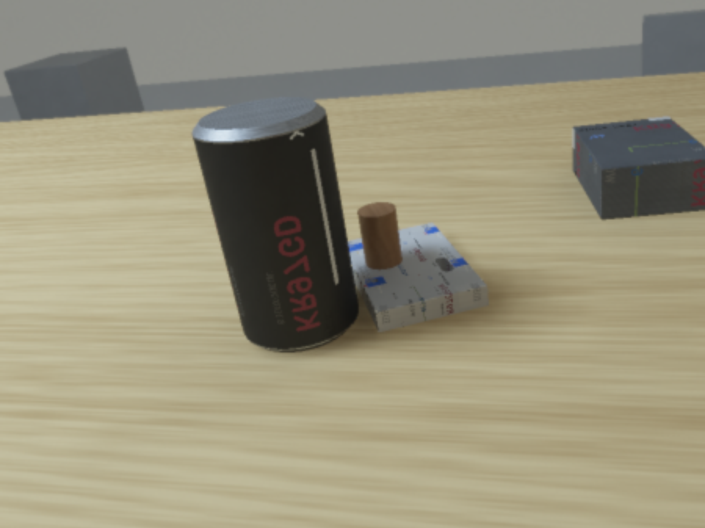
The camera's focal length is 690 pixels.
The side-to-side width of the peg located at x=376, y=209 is 2.3 cm.
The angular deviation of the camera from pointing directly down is 64 deg.
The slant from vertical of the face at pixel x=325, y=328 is 0 deg.
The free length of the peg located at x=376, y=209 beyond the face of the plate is 3.4 cm.
